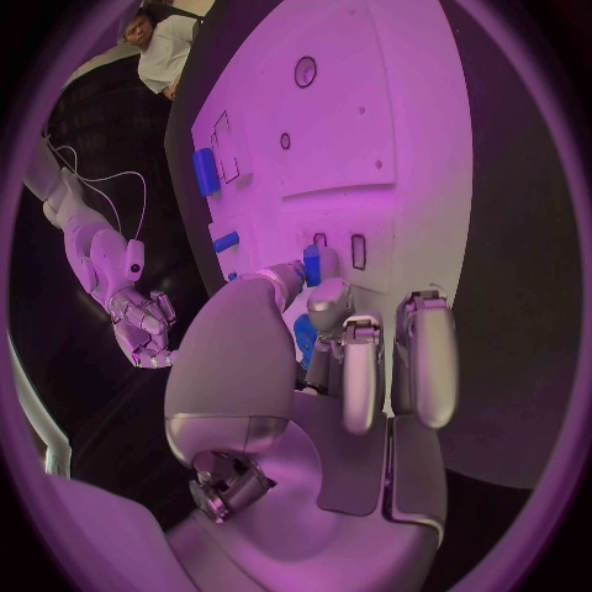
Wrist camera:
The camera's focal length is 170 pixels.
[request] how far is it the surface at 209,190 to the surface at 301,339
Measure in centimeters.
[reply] The 3D distance between the surface at 209,190 and the surface at 301,339 comes to 22.3 cm.
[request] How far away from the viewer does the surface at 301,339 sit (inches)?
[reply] The surface at 301,339 has a depth from the camera of 8.6 in.
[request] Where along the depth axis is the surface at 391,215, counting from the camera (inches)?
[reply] Seen from the camera, the surface at 391,215 lies at a depth of 4.0 in.
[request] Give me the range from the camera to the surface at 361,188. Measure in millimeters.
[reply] From the lens, the surface at 361,188 is about 110 mm away.
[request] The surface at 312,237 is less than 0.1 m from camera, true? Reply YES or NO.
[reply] NO
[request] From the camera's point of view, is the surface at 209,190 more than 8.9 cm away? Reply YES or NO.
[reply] YES
